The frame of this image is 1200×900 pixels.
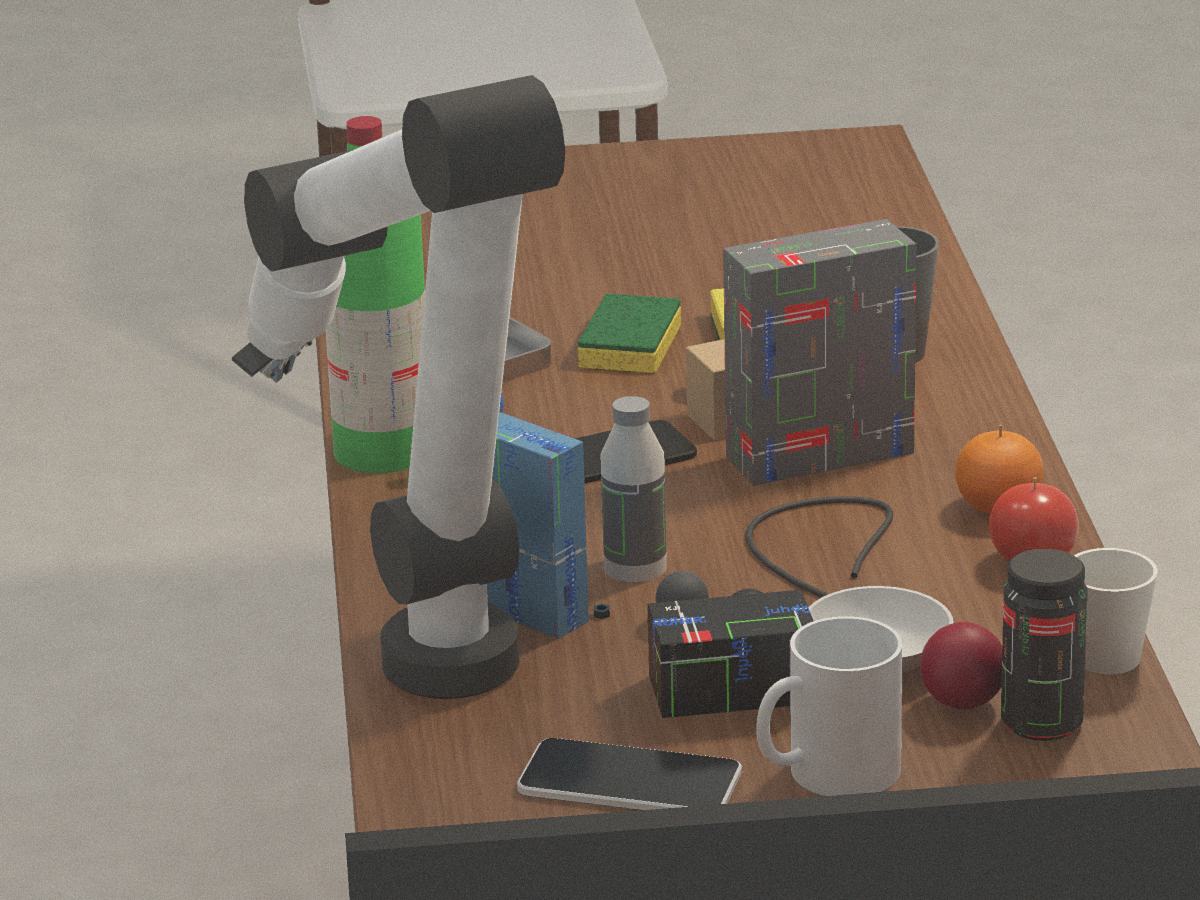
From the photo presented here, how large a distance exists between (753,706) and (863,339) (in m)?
0.450

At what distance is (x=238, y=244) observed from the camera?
5398 mm

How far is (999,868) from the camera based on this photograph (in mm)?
2160

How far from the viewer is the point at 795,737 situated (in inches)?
109.60

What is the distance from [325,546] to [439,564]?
5.533 feet

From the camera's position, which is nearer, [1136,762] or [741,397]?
[1136,762]

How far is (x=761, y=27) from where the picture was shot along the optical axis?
615.5 cm

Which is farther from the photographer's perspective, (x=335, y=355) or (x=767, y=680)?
(x=335, y=355)

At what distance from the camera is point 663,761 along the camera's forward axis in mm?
2815

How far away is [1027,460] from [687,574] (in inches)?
13.05

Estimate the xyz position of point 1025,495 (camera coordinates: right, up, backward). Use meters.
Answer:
(0.347, -0.037, -3.064)

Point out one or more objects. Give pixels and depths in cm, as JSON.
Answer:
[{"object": "mug", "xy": [840, 707], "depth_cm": 274.3}]

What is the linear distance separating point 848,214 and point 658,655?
1003 millimetres

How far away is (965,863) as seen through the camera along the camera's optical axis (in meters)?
2.157

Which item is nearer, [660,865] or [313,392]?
[660,865]

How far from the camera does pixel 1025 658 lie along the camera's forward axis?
9.217 feet

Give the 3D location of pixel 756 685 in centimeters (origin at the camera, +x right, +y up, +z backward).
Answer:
(12.0, -18.1, -288.6)

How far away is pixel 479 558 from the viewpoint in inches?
113.77
